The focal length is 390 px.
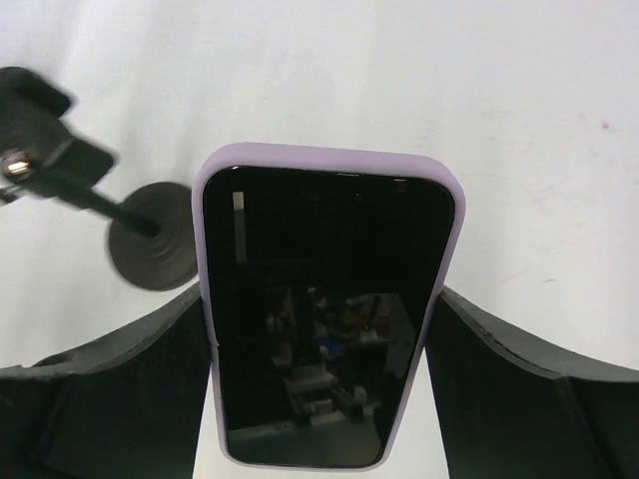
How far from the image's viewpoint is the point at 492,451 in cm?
8.3

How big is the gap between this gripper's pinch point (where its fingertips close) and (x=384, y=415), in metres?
0.06

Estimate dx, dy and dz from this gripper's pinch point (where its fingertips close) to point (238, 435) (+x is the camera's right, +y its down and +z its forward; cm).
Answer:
(-3.4, 6.1, 0.8)

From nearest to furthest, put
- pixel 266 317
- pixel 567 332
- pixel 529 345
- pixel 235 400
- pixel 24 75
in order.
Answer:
pixel 529 345, pixel 266 317, pixel 235 400, pixel 24 75, pixel 567 332

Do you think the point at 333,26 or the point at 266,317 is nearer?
the point at 266,317

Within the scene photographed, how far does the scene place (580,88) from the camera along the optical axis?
1.262ft

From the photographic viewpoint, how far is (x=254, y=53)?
439mm

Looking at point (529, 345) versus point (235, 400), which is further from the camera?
point (235, 400)

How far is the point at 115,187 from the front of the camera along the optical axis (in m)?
0.42

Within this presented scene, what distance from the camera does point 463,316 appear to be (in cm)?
10.2

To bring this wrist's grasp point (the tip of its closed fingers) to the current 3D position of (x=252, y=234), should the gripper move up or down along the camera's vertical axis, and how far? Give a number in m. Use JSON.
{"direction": "up", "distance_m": 0.019}

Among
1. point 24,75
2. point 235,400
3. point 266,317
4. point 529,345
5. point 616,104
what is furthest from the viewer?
point 616,104

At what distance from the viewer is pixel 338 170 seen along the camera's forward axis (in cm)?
9.9

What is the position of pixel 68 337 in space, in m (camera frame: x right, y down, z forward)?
(-0.254, 0.094, 0.383)

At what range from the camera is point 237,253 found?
11.2 centimetres

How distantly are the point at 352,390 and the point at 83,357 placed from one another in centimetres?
9.4

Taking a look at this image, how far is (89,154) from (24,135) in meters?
0.04

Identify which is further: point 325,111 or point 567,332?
point 325,111

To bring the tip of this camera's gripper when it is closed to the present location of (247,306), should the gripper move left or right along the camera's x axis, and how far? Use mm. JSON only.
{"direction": "left", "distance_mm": 23}

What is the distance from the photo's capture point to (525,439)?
6.9 cm

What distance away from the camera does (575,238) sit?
0.35 meters

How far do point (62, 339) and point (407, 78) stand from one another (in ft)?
1.45

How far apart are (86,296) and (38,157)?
8.74 inches

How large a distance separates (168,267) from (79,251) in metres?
0.11

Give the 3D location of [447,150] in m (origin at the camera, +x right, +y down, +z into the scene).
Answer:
(0.122, -0.092, 0.385)

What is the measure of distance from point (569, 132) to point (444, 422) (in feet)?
1.20

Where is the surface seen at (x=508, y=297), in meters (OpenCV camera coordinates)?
(0.164, 0.049, 0.345)
